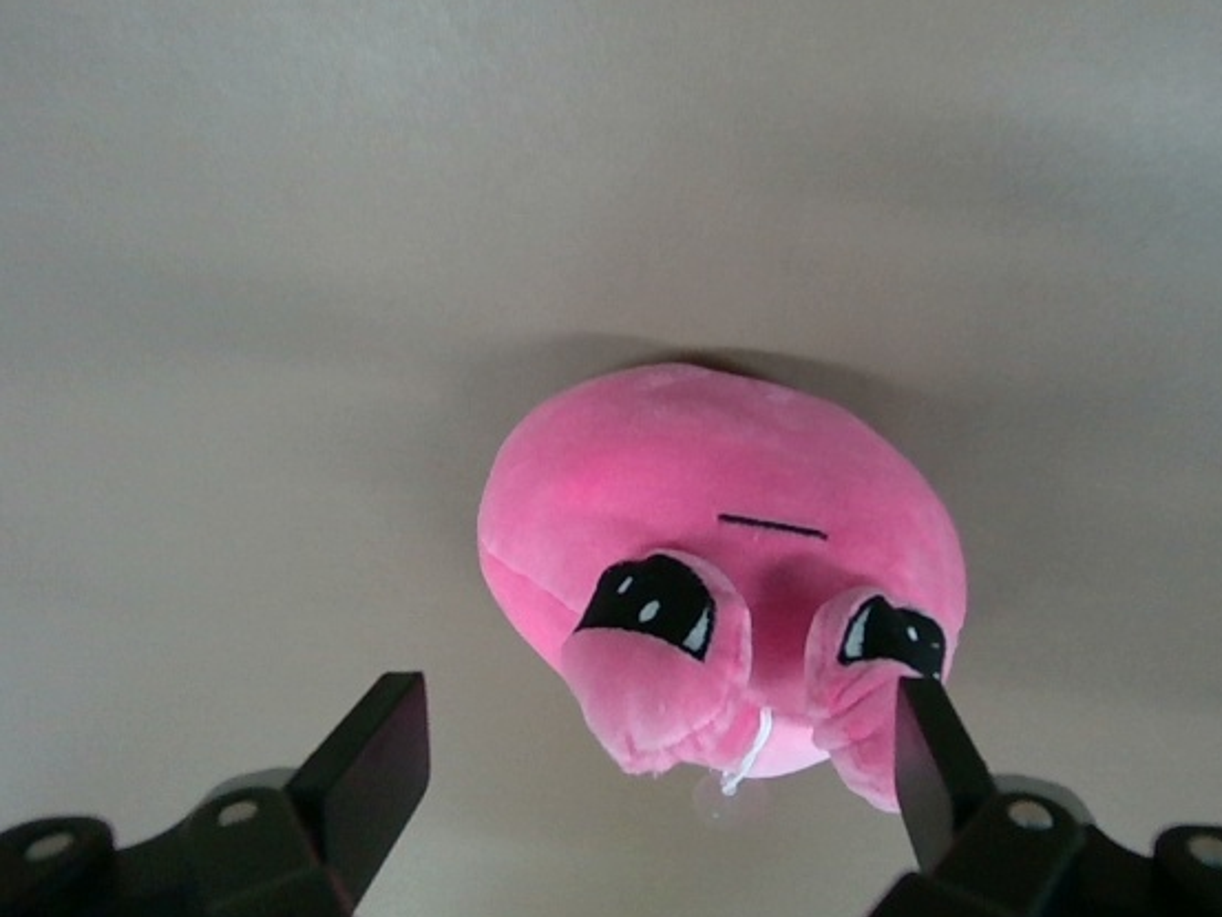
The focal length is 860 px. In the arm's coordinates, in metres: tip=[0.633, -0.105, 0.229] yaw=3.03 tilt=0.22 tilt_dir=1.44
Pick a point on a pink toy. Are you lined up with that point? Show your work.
Pink toy: at (730, 564)
Spot straight below the gripper: (681, 500)
Offset right in the image ~ 0.015 m
Offset up in the image ~ -0.015 m
Image right, in the arm's axes = (cos(yaw), sin(yaw)) = (cos(3.03), sin(3.03)) = (-0.994, 0.111)
Image up, in the arm's axes = (-sin(yaw), cos(yaw)) = (-0.111, -0.994)
Move = offset right * image right + offset up * image up = 0.015 * (-0.994, 0.111) + (-0.015) * (-0.111, -0.994) = (-0.013, 0.017) m
Goal = tip + move = (0.633, -0.105) + (-0.013, 0.017) = (0.620, -0.088) m
Length of the move = sqrt((-0.013)**2 + 0.017**2) = 0.021 m
Lined up (within 0.02 m)? 0.021 >= 0.02, so no
